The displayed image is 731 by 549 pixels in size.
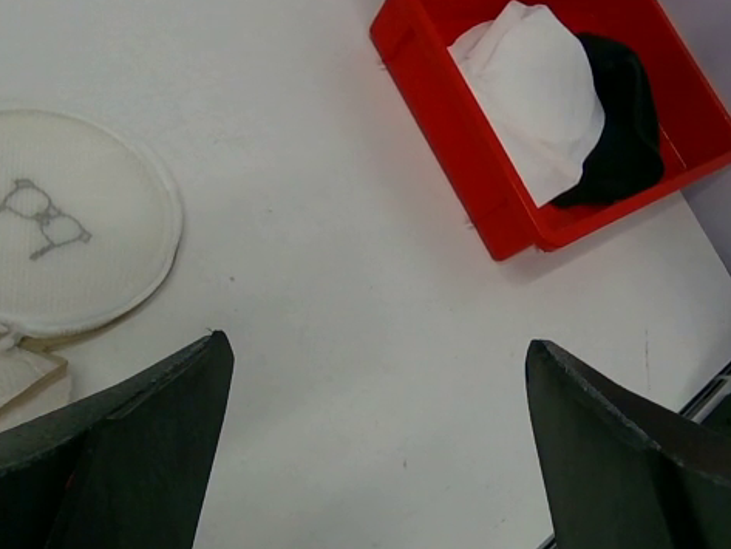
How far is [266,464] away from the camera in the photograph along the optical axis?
39.0 centimetres

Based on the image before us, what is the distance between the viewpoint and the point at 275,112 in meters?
0.500

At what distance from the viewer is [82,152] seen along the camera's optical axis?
0.413 m

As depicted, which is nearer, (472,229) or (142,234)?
(142,234)

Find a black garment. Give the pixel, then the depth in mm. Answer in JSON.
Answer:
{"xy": [623, 135], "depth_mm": 634}

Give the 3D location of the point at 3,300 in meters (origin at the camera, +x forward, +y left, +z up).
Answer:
(0.358, 0.208, -0.015)

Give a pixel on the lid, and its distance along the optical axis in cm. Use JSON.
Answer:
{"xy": [40, 220], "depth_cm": 38.4}

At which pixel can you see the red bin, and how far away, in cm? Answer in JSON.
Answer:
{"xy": [442, 135], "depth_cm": 54.4}

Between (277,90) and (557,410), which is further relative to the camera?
(277,90)

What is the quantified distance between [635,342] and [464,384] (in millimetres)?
230

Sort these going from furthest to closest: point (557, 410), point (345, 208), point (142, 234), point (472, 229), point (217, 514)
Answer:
1. point (472, 229)
2. point (345, 208)
3. point (142, 234)
4. point (217, 514)
5. point (557, 410)

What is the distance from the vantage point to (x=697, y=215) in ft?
2.624

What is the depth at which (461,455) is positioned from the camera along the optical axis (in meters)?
0.457

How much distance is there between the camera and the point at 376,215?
507mm

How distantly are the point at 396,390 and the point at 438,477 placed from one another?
0.230ft

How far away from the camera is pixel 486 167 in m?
0.512

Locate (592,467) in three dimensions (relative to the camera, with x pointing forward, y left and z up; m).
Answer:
(0.098, -0.038, -0.032)

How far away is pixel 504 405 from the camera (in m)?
0.494

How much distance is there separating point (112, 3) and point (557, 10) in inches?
20.97

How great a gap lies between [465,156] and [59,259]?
327 millimetres
